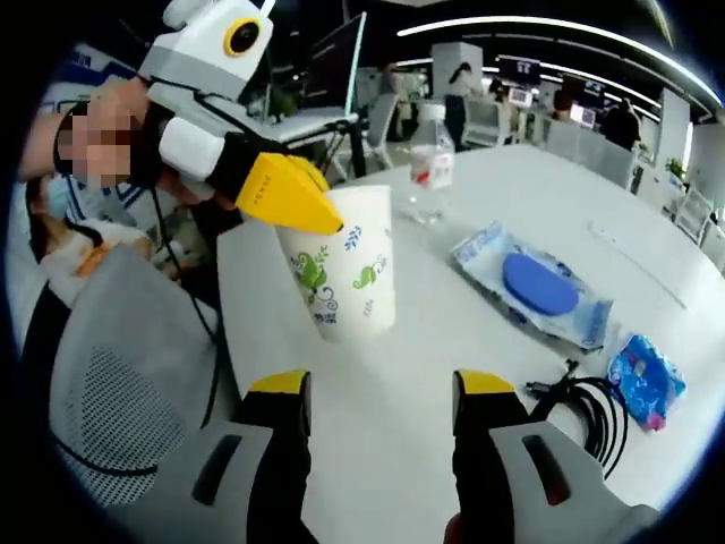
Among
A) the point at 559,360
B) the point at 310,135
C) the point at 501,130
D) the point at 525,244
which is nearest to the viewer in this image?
the point at 559,360

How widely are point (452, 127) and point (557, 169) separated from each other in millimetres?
2744

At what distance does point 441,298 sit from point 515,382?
11.8 cm

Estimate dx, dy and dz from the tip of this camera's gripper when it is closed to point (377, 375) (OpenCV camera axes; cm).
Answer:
(-0.8, 3.8, 6.1)

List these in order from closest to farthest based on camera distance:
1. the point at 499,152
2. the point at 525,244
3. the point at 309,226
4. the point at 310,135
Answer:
the point at 309,226 < the point at 525,244 < the point at 310,135 < the point at 499,152

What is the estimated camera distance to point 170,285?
205mm

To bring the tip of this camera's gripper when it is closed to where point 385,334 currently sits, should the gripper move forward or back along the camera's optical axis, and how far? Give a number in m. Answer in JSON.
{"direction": "forward", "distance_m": 0.091}

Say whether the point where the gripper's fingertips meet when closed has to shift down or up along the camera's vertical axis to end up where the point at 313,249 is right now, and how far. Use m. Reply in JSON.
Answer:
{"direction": "up", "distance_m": 0.063}

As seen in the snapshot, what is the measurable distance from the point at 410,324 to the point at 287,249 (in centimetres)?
14.6

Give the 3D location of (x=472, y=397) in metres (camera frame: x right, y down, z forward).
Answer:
(0.035, 0.047, 0.071)

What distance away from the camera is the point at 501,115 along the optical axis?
181.9cm

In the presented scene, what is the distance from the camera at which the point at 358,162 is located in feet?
2.07

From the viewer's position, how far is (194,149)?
7.1 centimetres

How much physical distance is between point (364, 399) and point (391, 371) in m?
0.03

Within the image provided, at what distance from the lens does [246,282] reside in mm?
293

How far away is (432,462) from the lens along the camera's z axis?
126 mm

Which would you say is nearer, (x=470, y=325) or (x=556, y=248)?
(x=470, y=325)

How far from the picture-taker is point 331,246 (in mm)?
117

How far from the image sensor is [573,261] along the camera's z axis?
0.26 m

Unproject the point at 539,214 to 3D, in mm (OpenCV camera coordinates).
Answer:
(306, -93, 361)

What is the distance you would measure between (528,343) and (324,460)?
20.6cm

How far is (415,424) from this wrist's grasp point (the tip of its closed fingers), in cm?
7.3

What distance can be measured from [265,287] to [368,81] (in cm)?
484.1

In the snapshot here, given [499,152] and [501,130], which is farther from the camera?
[501,130]

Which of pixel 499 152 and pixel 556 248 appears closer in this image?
pixel 556 248

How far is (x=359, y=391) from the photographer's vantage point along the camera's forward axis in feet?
0.58

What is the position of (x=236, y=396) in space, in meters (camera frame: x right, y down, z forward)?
(-0.140, 0.133, 0.187)
